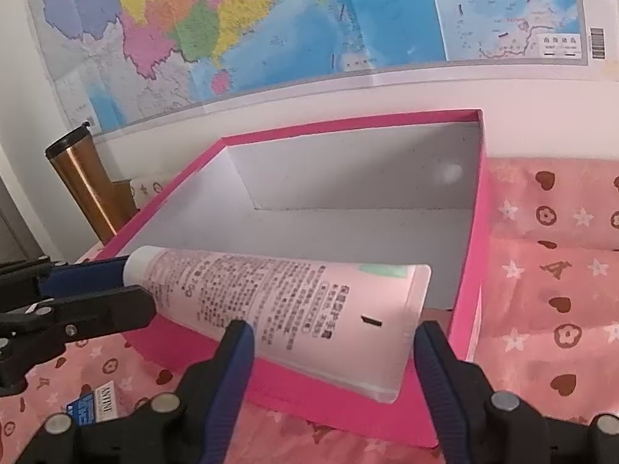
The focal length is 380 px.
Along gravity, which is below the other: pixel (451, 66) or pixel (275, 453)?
The one that's lower is pixel (275, 453).
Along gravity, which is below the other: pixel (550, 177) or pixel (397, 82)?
The one that's lower is pixel (550, 177).
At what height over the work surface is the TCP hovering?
The tool tip's height over the work surface is 122 mm.
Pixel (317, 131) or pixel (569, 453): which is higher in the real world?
Of pixel (317, 131) and pixel (569, 453), pixel (569, 453) is higher.
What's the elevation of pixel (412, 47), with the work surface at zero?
Relative to the work surface, the height of pixel (412, 47) is 169 mm.
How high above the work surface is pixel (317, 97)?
Relative to the work surface, the height of pixel (317, 97) is 132 mm.
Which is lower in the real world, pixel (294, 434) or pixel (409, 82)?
Of pixel (294, 434) and pixel (409, 82), pixel (294, 434) is lower.
